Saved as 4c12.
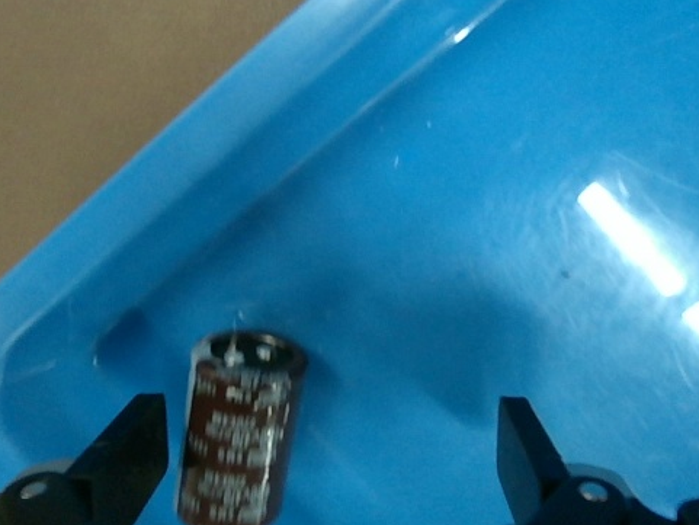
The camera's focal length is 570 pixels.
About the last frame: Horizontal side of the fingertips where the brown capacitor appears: left
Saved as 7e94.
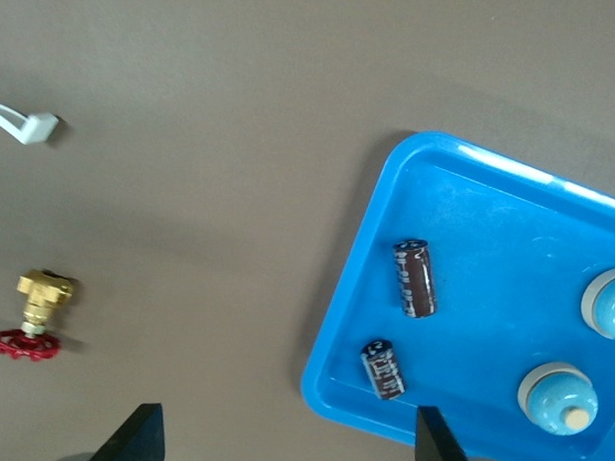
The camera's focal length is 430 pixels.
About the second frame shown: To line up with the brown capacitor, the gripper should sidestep right.
